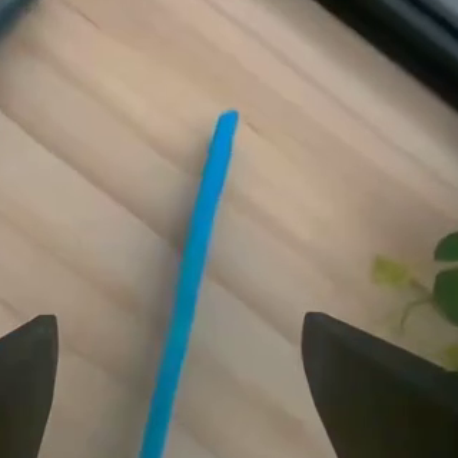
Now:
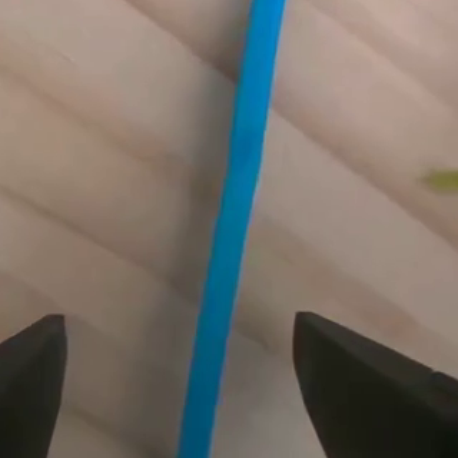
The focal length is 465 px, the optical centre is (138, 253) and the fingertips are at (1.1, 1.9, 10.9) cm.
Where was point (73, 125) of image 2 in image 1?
[70, 272]
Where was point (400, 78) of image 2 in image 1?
[296, 259]
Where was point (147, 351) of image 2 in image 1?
[108, 435]
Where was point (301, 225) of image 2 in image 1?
[225, 354]
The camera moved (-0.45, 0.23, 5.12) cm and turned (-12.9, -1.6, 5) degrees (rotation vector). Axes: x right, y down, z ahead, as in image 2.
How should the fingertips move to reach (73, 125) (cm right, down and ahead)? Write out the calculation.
In image 1: (70, 272)
Lens distortion: small
Corrected for the turn = (70, 272) rotated by (12.9, 1.6, -5) degrees = (80, 172)
Shift in y = 172 − 125 = 47 px
Pixels from centre = 172 − 253 = -81 px
Depth = (focal length × move down − pixels from centre × move ahead) / shift = (465 × 0.23 − (-81) × 5.12) / 47 = (106.95 − (-414.72)) / 47 = 521.67 / 47 = 11.1 cm
Right of the camera = (x − centre x) × depth / focal length = (73 − 138) × 11.1 / 465 = -1.6 cm
Down from the camera = (y − centre y) × depth / focal length = (125 − 253) × 11.1 / 465 = -3.1 cm
Offset = (right, down, depth) − fingertips = (-1.6, -3.1, 11.1) − (1.1, 1.9, 10.9) = (-2.7, -5.0, 0.2) cm
Is that point where the fingertips would close? no
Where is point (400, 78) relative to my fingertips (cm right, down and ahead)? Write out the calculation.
In image 1: (296, 259)
Lens distortion: small
Corrected for the turn = (296, 259) rotated by (12.9, 1.6, -5) degrees = (310, 137)
Shift in x = 310 − 400 = -90 px
Pixels from centre = 310 − 138 = 172 px
Depth = (focal length × move right − pixels from centre × move ahead) / shift = (465 × (-0.45) − 172 × 5.12) / (-90) = (-209.25 − 880.64) / (-90) = -1089.89 / (-90) = 12.1 cm
Right of the camera = (x − centre x) × depth / focal length = (400 − 138) × 12.1 / 465 = 6.8 cm
Down from the camera = (y − centre y) × depth / focal length = (78 − 253) × 12.1 / 465 = -4.6 cm
Offset = (right, down, depth) − fingertips = (6.8, -4.6, 12.1) − (1.1, 1.9, 10.9) = (5.7, -6.5, 1.2) cm
Is that point where the fingertips would close? no
